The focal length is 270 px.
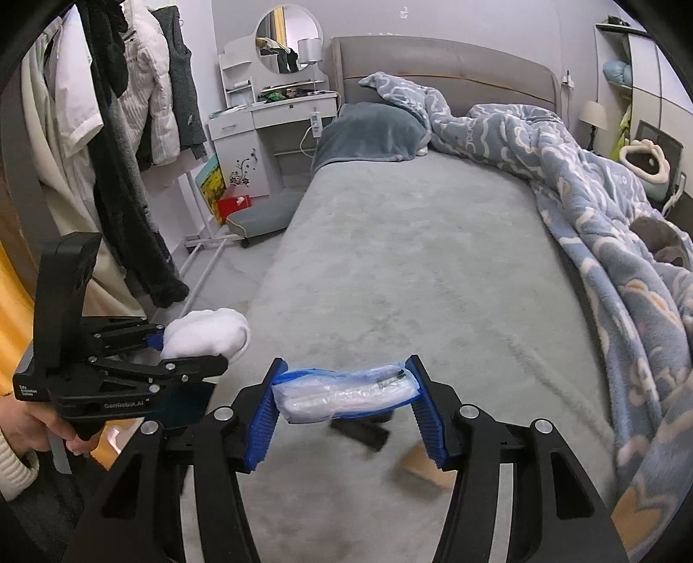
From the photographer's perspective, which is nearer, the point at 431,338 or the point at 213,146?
the point at 431,338

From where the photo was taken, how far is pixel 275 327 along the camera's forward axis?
1.022 feet

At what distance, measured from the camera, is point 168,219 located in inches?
42.73

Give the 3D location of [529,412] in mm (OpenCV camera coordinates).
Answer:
(177, 117, 191)

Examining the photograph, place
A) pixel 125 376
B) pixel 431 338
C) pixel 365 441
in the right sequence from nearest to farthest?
pixel 125 376
pixel 365 441
pixel 431 338

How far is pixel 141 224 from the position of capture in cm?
45.4

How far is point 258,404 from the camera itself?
0.08m

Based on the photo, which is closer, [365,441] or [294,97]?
[365,441]

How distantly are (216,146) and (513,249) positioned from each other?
5.283 feet

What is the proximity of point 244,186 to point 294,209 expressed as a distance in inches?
18.46

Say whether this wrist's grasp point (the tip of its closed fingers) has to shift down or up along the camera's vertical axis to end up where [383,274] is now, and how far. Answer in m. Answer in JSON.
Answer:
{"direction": "up", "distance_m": 0.060}

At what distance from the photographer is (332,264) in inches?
15.22

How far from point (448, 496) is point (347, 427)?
0.11m

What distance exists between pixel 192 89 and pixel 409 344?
1056mm

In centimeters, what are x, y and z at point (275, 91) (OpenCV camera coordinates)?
(-43.6, -123.8, 125.3)

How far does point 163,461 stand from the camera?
50 mm

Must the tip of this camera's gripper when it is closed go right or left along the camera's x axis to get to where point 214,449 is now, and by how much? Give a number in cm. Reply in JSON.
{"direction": "left", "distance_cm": 3.6}

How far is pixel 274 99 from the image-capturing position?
4.027 ft

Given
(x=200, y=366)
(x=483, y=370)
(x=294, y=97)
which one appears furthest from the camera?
(x=294, y=97)

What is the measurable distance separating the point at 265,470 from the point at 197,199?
4.152 ft

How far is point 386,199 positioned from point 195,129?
0.78 metres

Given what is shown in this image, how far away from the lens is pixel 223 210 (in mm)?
1421

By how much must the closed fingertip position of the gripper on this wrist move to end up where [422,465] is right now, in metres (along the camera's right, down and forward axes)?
(0.061, 0.104, 0.046)

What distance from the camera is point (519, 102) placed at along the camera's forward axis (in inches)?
41.23

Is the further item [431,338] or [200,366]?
[431,338]

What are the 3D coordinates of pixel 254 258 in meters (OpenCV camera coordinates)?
(-0.422, -0.155, 1.175)

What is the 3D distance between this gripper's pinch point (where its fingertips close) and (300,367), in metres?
0.15
